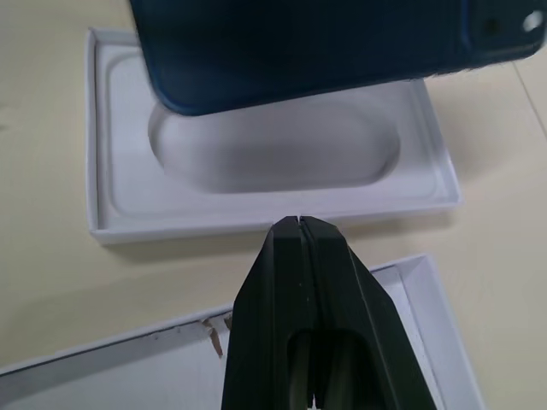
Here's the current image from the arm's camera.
From the look of it, point [168, 386] is 123 mm from the camera.
Along the camera's viewing axis, point [438, 241] is 174 mm out.
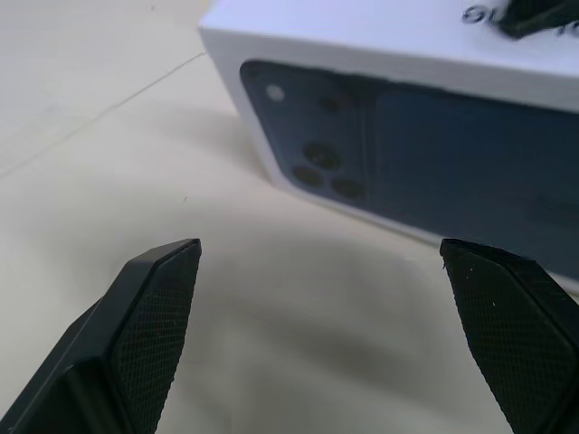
From the look of it, point [194, 250] is 96 mm from the camera.
Along the camera's viewing axis, point [245, 79] is 110 mm out.
